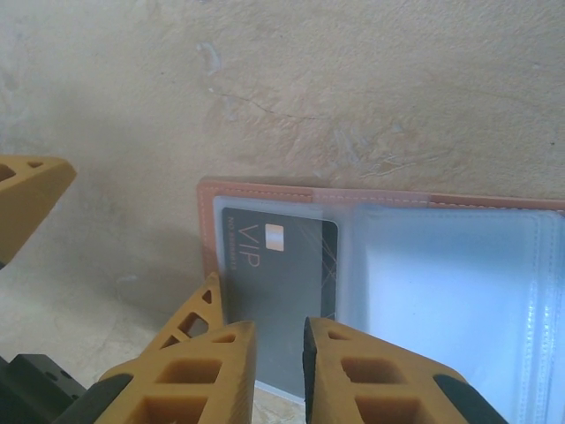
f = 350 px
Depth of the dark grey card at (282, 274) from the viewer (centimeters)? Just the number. 15.0
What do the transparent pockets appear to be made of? They appear to be made of clear, flexible plastic.
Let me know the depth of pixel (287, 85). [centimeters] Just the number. 13.7
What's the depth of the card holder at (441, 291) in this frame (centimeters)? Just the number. 12.3
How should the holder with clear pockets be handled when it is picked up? It should be gripped gently by its edge so that the flexible pockets are not creased or torn.
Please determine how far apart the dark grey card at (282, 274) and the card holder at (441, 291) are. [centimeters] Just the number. 6.3
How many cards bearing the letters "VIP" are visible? There is one such card visible.
